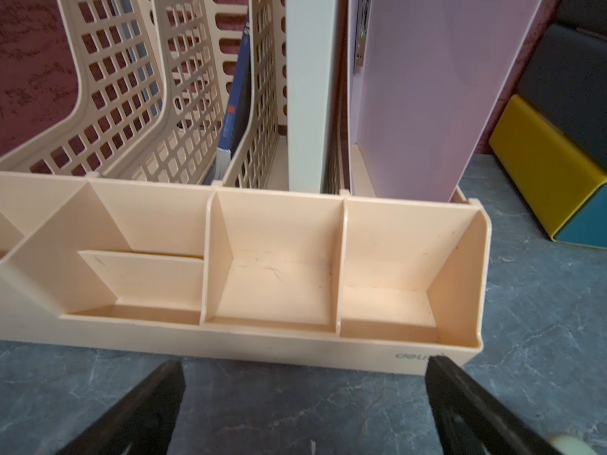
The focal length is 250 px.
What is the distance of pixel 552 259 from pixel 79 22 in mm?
499

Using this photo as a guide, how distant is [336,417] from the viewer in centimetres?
16.1

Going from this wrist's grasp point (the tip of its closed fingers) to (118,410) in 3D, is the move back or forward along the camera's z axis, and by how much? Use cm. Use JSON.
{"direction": "back", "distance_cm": 2.6}

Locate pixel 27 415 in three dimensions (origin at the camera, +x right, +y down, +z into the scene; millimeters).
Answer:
(-168, 107, 156)

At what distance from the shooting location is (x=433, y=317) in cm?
19.9

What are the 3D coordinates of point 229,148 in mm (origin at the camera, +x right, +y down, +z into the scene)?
(-54, -54, 185)

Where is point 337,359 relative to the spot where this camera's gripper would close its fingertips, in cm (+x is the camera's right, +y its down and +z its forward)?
(2.2, 3.1, 7.1)

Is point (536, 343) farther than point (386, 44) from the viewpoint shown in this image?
No

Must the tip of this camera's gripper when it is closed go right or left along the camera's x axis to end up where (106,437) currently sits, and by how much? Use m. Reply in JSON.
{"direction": "left", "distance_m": 0.048}

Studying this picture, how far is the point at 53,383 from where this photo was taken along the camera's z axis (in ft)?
0.552

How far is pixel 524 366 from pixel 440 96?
0.191m

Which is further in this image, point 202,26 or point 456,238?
point 202,26

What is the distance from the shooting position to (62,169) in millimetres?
225

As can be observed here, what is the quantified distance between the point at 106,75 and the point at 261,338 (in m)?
0.300

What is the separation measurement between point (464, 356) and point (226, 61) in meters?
0.391

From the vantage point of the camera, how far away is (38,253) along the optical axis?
0.437 feet

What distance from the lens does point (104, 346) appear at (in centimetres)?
18.0

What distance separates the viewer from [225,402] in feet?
0.539

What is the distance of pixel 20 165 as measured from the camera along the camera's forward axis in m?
0.193

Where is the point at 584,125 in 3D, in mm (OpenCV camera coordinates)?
(272, -93, 244)

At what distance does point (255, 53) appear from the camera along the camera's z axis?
21.8 centimetres

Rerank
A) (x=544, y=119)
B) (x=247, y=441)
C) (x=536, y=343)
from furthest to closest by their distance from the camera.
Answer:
(x=544, y=119) → (x=536, y=343) → (x=247, y=441)

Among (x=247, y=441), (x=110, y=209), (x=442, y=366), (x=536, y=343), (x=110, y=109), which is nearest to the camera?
(x=442, y=366)

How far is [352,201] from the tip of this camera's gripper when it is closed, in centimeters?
9.1

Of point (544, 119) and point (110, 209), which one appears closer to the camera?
point (110, 209)

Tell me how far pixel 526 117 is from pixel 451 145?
0.253 metres

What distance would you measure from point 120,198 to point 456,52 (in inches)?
8.92
